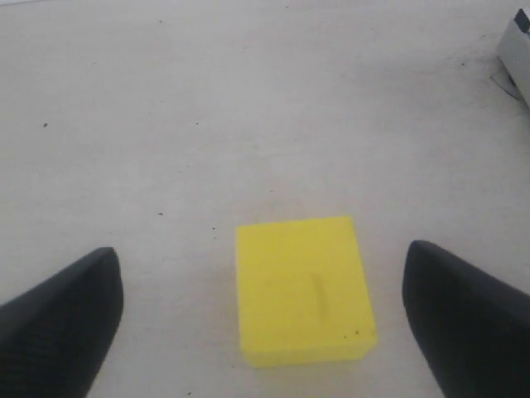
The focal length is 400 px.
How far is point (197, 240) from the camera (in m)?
0.269
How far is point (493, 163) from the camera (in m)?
0.283
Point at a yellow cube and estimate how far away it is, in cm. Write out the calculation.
Location: (306, 308)
Edges: (238, 297), (366, 286)
Apparent span = √((366 − 238)² + (297 − 286)²) = 128 px
True span ≈ 6.0 cm
Depth = focal length × true span / apparent span = 400 × 6.0 / 128 = 18.8 cm
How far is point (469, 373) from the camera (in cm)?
8.3
